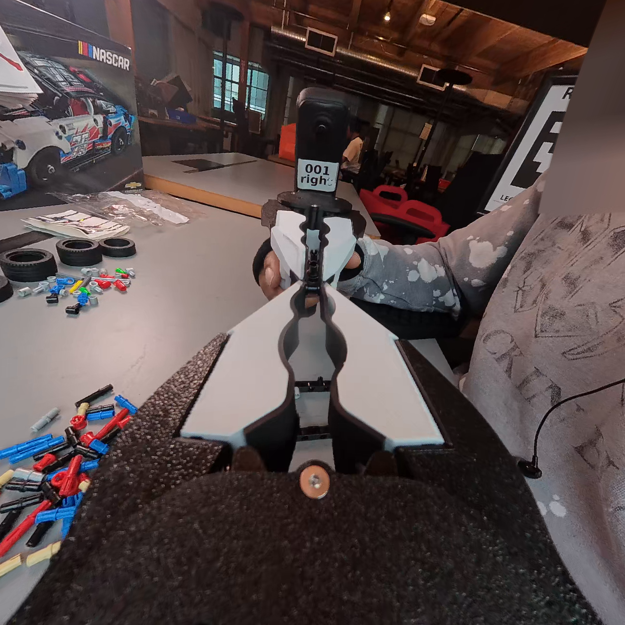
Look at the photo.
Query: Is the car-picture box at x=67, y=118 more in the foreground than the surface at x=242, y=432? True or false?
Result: False
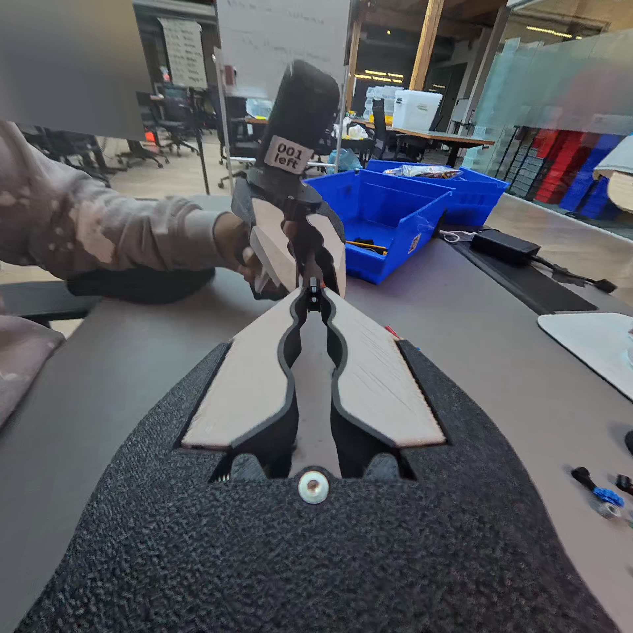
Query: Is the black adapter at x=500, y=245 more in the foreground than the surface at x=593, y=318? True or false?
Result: False
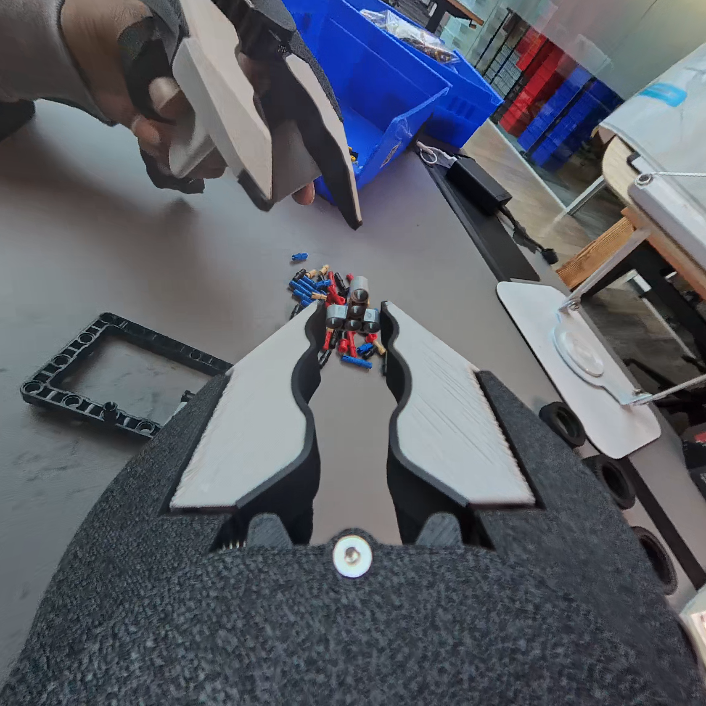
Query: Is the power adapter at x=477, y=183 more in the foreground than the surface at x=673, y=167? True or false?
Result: False
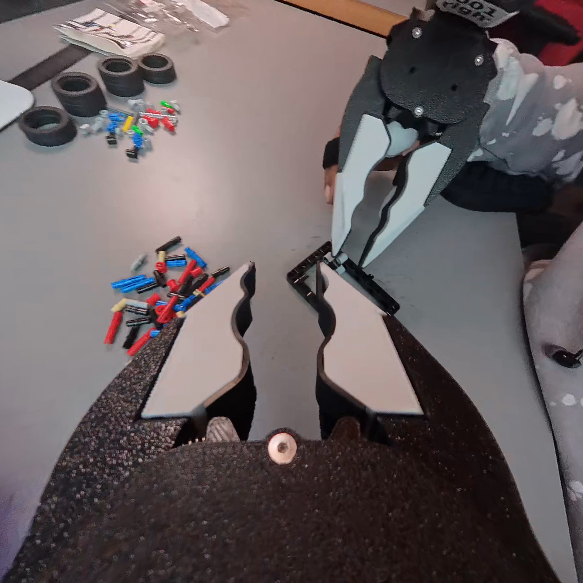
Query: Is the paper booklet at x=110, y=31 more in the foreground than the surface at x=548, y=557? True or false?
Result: False
